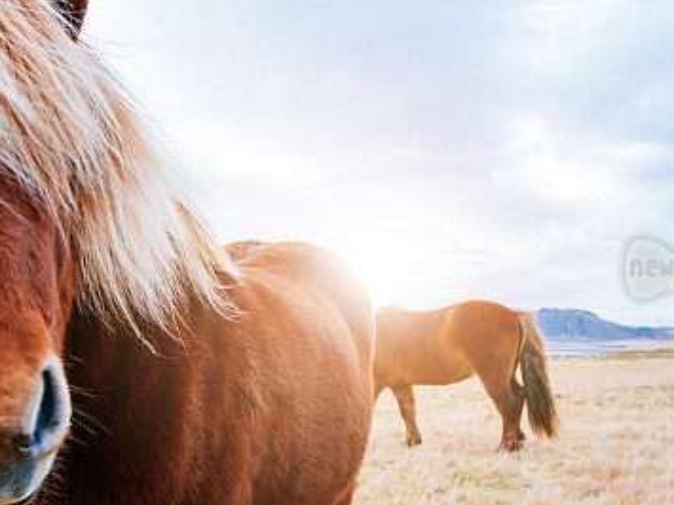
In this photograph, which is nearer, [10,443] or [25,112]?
[10,443]

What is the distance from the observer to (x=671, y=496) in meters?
6.26

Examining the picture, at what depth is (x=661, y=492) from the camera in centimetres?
634

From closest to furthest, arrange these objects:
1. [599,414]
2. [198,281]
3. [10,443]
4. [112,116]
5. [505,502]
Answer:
[10,443], [112,116], [198,281], [505,502], [599,414]

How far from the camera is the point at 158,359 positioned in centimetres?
163

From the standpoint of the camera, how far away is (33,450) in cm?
92

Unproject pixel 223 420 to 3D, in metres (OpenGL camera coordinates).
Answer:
(-0.36, -0.52, -1.77)

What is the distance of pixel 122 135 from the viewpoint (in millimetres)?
1426

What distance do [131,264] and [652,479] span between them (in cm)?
728

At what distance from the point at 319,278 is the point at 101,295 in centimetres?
218

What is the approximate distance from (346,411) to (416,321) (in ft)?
27.7

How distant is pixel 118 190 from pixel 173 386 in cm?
59

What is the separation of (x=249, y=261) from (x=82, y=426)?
187 centimetres

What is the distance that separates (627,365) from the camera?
1525 inches

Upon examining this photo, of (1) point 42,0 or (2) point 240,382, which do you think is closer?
(1) point 42,0

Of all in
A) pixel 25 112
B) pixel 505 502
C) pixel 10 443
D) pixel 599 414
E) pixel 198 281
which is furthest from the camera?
pixel 599 414

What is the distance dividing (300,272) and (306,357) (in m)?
1.06

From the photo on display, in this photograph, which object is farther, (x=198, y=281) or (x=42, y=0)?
(x=198, y=281)

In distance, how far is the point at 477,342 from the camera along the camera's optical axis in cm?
996

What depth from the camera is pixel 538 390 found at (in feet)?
30.1

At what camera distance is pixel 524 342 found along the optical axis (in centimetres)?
967

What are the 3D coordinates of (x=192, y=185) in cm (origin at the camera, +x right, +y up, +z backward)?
(-46, 21, -182)

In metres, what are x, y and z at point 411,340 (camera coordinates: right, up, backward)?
(1.28, -1.64, -10.85)
